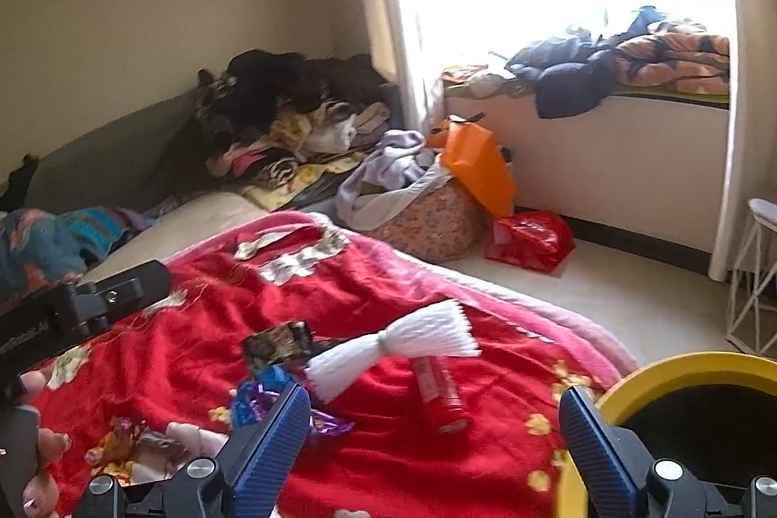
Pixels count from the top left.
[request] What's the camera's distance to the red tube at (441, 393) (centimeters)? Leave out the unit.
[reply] 27.5
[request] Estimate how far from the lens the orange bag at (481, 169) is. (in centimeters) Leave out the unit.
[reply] 149.2
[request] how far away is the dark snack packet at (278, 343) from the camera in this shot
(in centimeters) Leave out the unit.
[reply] 33.2
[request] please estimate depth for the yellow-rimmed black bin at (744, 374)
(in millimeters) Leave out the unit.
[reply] 236
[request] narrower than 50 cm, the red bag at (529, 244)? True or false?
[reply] True
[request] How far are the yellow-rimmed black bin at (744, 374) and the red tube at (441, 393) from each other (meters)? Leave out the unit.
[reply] 0.255
